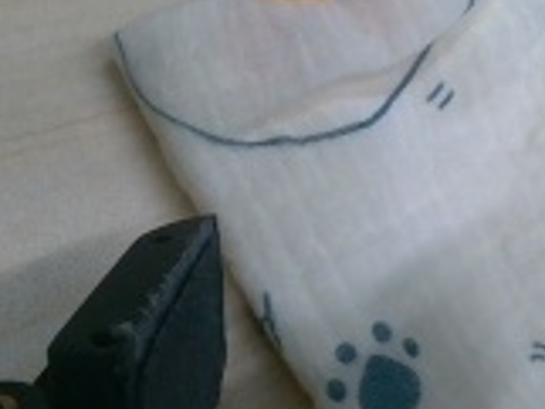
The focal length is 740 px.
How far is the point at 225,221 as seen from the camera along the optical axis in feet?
0.394

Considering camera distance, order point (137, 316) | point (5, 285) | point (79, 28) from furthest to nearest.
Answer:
point (79, 28), point (5, 285), point (137, 316)

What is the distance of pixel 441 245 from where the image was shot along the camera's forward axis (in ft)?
0.409

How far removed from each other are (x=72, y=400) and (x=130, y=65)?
0.241ft

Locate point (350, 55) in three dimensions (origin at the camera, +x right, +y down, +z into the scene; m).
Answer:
(0.014, -0.026, 0.128)

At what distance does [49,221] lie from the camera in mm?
122

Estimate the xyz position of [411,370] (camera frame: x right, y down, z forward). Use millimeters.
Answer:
(22, 26, 112)

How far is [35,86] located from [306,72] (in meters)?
0.046

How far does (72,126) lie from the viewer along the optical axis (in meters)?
0.130

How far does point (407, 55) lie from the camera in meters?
0.132

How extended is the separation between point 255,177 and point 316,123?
0.014 m

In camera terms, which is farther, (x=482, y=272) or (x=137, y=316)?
(x=482, y=272)

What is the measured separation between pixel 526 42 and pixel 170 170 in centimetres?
7.3

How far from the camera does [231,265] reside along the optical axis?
0.395 ft

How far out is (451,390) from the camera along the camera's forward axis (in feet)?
0.373

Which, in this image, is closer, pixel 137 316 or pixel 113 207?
pixel 137 316

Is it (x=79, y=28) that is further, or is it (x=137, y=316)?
(x=79, y=28)

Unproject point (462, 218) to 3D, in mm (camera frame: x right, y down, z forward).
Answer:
(34, 2, 129)

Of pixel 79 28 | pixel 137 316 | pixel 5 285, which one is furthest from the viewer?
pixel 79 28

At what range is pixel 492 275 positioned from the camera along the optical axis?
12.6 cm

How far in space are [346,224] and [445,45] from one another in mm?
41

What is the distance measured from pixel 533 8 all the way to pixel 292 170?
0.063 m

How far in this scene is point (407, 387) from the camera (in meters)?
0.111
